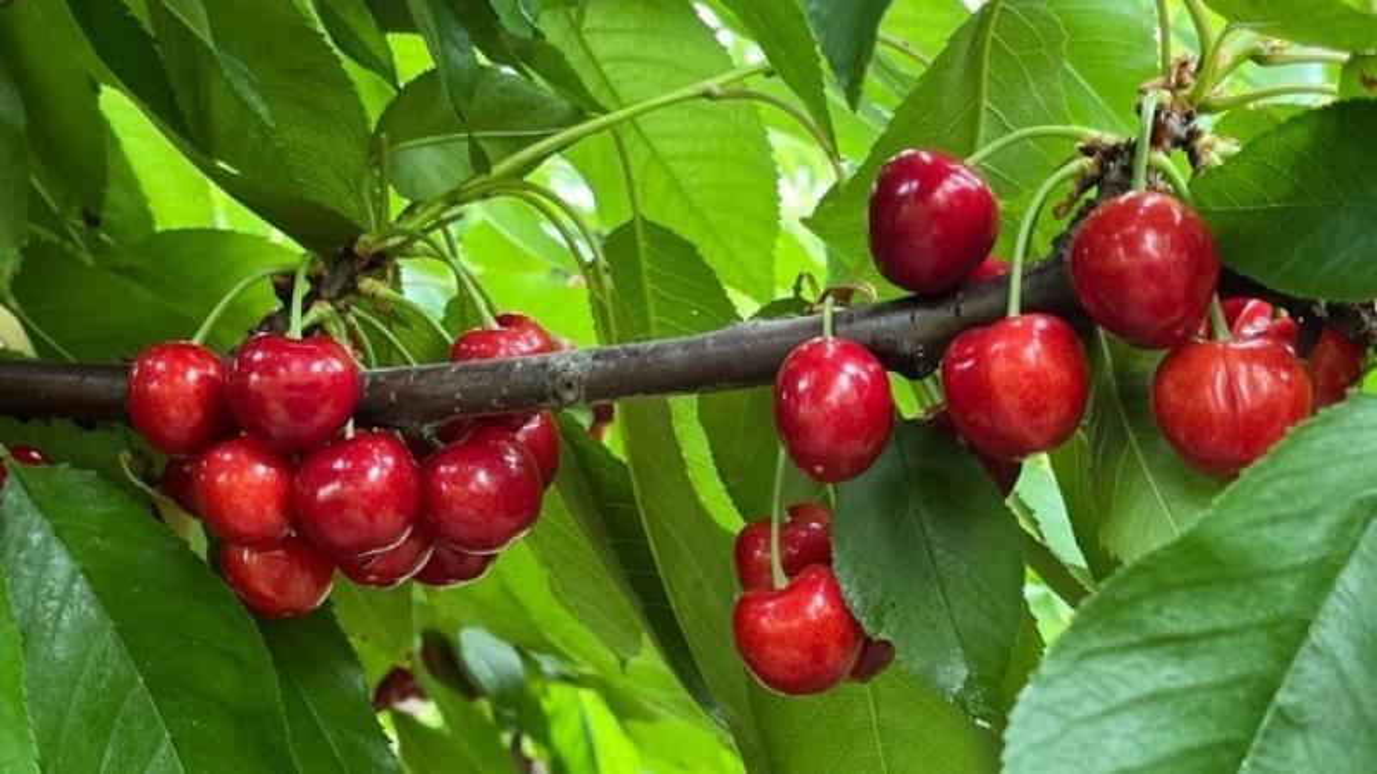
Operator: How wide does the hand have to open to take the green leaf @ <933, 566> in inches? Roughly is fine. Tell me briefly.
Robot: The green leaf @ <933, 566> has a width of 1 in.
Operator: The red cherry @ <1229, 399>: how wide in inches? Roughly is fine. Tell me briefly.
Robot: The red cherry @ <1229, 399> has a width of 1 in.
Operator: Camera-to-cherry stem @ <1033, 222> range in inches? Roughly is fine. Use a full sentence.
Robot: The range from the camera to the cherry stem @ <1033, 222> is 15 in.
